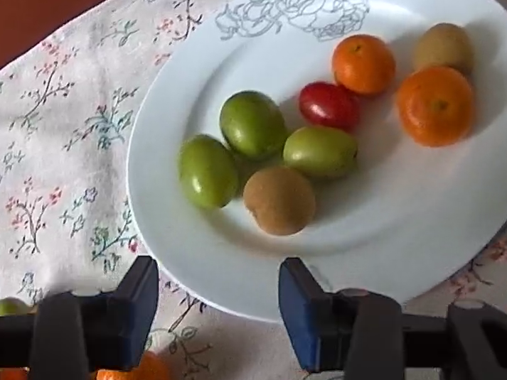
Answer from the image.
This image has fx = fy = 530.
the red tomato at (325, 105) to the white plate at (392, 230) dist - 6.3 cm
the dark green fruit at (206, 165) real width - 2.6 cm
the dark green fruit at (206, 165) distance from viewpoint - 23.1 cm
